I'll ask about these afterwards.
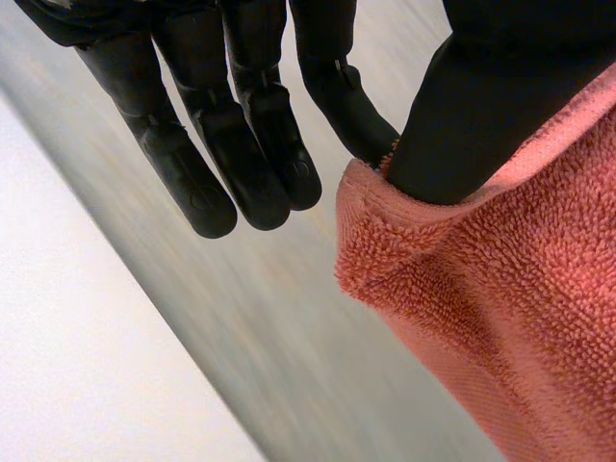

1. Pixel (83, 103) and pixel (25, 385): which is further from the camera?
pixel (83, 103)
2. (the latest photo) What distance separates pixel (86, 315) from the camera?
approx. 53.8 cm
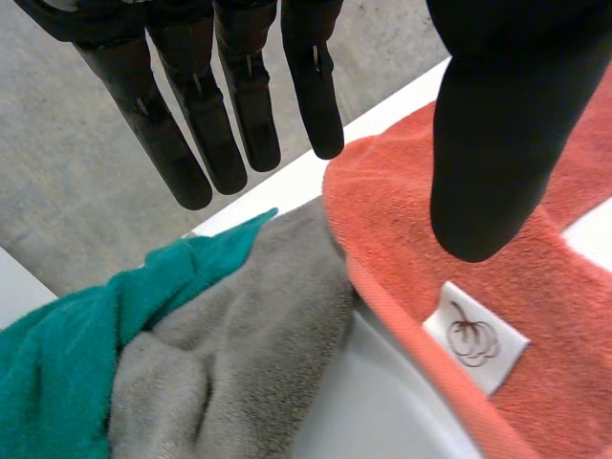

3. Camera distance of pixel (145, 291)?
approx. 33.8 cm
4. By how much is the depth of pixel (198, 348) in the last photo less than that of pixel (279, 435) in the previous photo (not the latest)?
21.0 cm
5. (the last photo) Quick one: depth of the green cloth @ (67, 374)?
approx. 28.4 cm
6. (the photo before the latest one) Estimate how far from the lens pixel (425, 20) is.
approx. 55.9 cm
